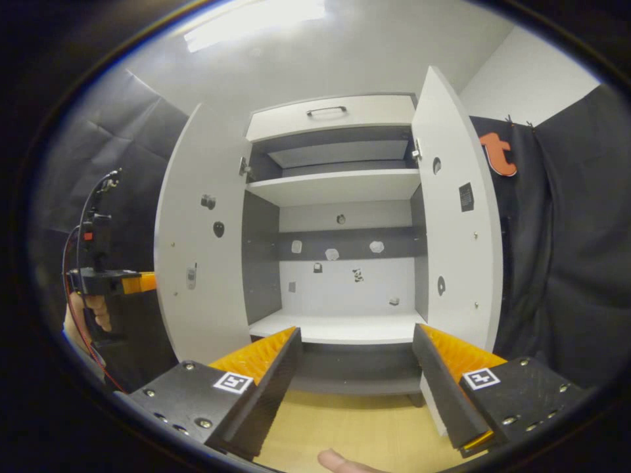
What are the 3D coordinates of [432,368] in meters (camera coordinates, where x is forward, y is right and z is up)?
(0.084, 0.063, -0.087)

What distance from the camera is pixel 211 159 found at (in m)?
0.477

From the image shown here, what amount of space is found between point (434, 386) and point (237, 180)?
0.659 m

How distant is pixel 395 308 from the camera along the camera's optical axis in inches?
28.73

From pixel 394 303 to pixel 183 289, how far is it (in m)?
0.710

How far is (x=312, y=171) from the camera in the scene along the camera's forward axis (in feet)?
2.715

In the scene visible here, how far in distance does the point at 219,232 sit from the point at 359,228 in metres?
0.496

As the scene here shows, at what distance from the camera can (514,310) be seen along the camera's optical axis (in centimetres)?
56.5

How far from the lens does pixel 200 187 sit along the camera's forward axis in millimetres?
449

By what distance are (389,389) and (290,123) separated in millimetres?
921

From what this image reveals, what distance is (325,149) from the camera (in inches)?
26.19

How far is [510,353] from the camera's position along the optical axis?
541mm

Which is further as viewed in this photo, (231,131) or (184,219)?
(231,131)

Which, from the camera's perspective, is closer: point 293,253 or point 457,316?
point 457,316

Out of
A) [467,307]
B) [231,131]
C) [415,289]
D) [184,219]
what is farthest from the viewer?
[415,289]

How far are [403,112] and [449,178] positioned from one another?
1.153 feet

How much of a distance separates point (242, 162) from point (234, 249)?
29.9 cm

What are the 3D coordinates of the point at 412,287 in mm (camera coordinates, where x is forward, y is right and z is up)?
(718, 365, -224)

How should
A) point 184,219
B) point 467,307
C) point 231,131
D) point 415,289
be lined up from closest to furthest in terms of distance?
1. point 467,307
2. point 184,219
3. point 231,131
4. point 415,289

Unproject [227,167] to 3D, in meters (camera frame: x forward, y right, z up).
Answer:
(0.538, -0.261, 0.221)

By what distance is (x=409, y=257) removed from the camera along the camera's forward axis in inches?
28.63

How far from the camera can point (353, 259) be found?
2.562 feet

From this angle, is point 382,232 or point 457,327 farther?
point 382,232
